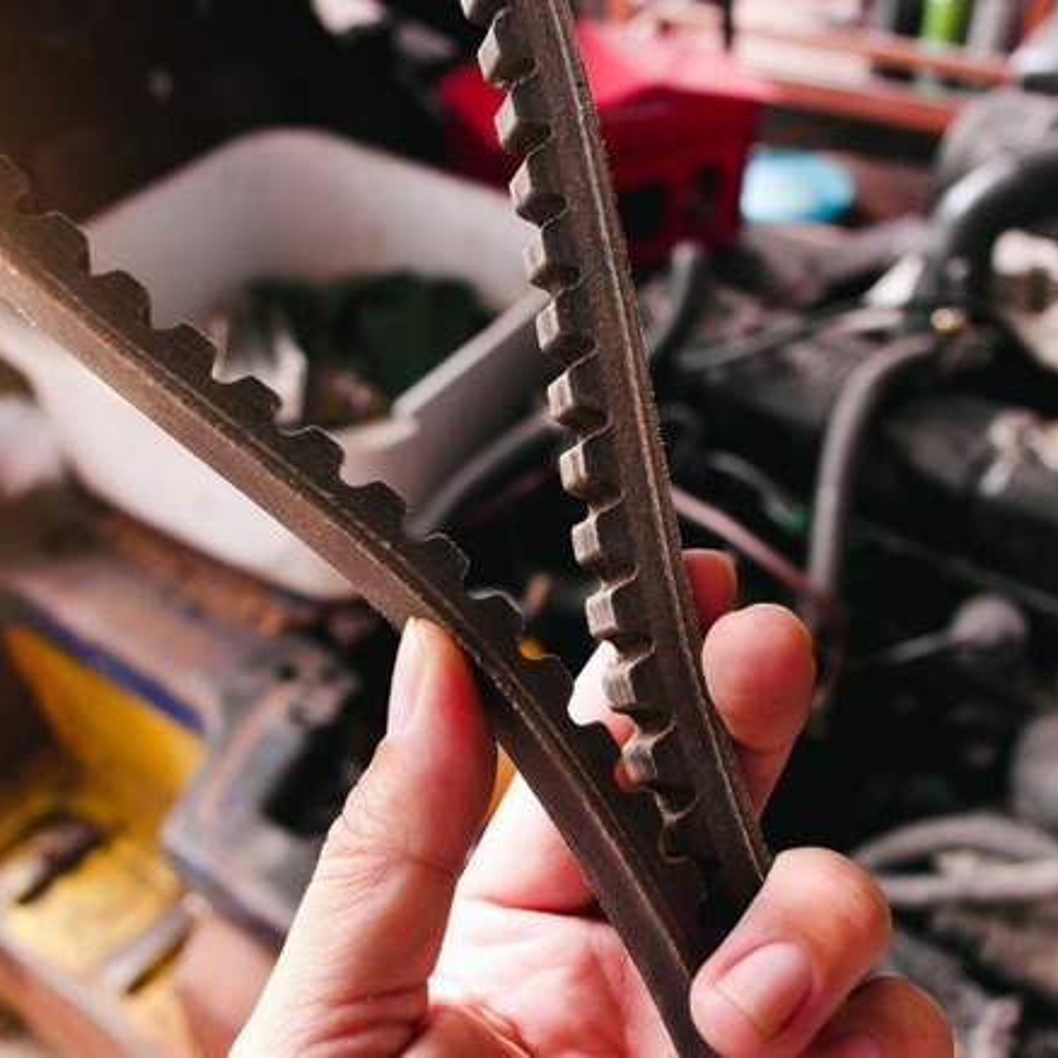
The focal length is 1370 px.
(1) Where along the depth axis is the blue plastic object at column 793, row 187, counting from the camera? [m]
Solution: ~1.22 m
